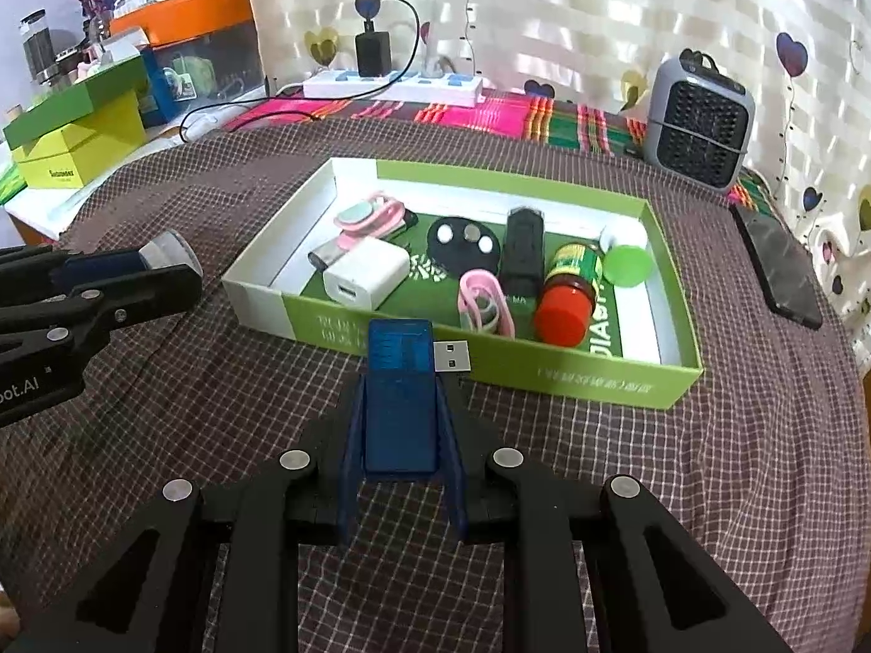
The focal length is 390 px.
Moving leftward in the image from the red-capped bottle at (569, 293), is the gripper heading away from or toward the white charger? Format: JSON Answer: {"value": "toward"}
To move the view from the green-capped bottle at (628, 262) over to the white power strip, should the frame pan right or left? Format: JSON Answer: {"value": "left"}
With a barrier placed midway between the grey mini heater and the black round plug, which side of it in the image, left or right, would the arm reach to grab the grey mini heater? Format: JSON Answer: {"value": "right"}
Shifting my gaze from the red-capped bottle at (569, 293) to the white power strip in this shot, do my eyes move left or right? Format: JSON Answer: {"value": "left"}
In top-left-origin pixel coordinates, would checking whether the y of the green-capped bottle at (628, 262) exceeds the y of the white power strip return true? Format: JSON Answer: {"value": "yes"}
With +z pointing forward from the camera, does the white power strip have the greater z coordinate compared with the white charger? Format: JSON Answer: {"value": "yes"}
